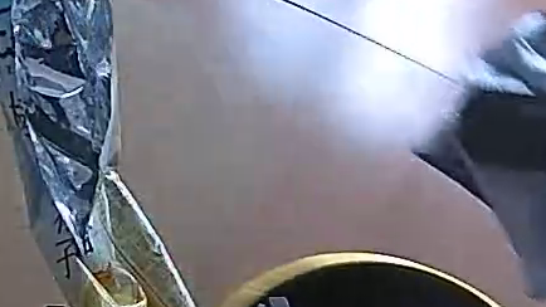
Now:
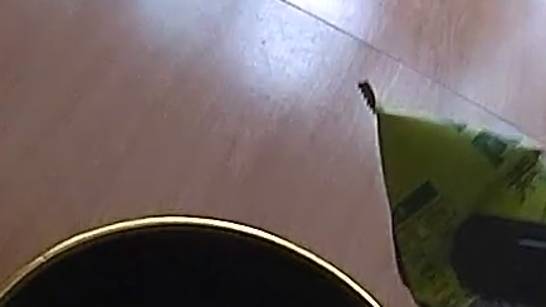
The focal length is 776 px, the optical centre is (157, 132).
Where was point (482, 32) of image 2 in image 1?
out of view
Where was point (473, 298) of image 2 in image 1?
moved
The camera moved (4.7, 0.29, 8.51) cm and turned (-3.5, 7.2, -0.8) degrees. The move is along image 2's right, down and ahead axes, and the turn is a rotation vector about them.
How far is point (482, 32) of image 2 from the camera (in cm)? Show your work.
In image 1: out of view, so can't triangulate
Depth ≈ 110.0 cm
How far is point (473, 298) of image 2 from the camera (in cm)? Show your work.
In image 1: it moved, so can't triangulate
Depth ≈ 17.5 cm
